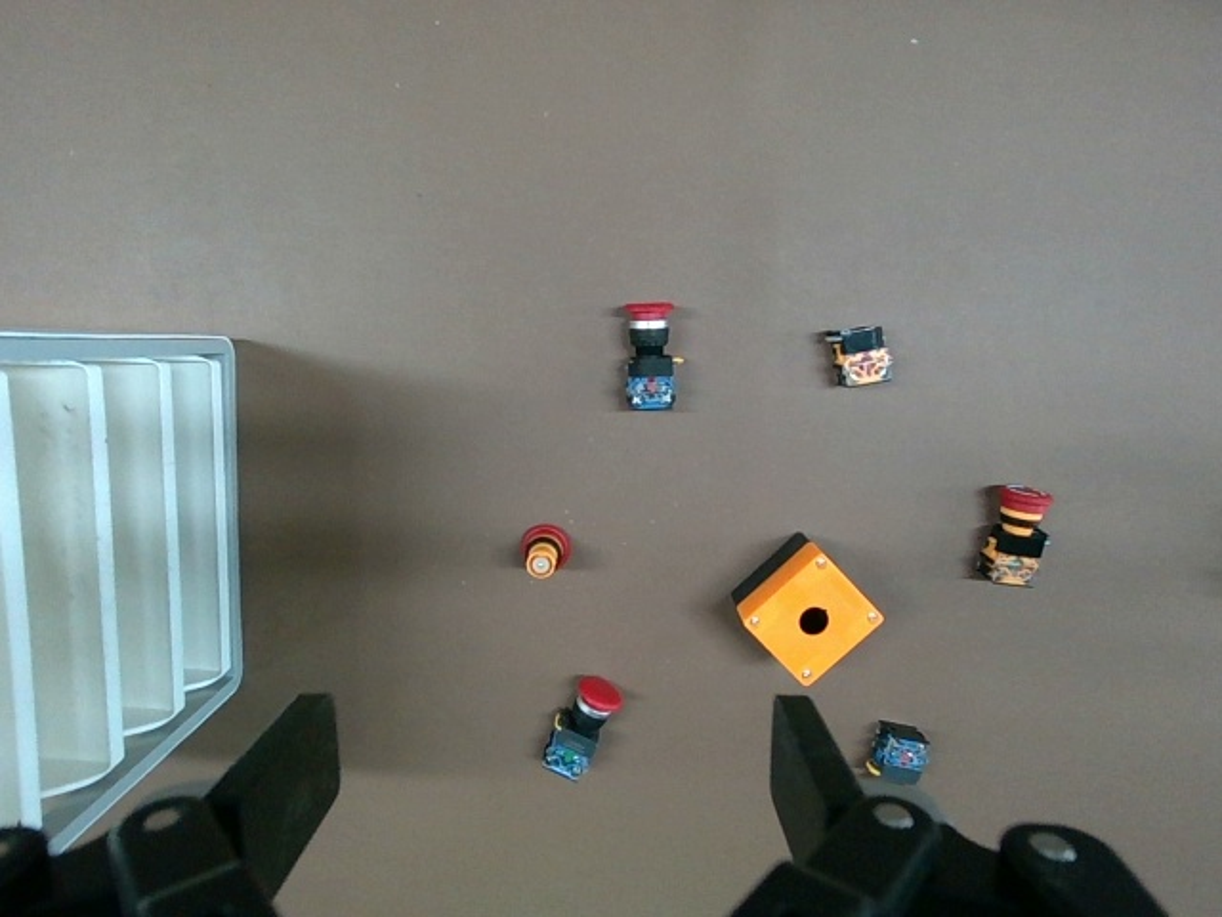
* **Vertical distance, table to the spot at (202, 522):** 0.036 meters
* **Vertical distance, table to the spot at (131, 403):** 0.107 meters
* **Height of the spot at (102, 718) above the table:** 0.152 meters
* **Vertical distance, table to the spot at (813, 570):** 0.062 meters
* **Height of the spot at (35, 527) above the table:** 0.167 meters
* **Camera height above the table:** 0.572 meters
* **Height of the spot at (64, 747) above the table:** 0.158 meters
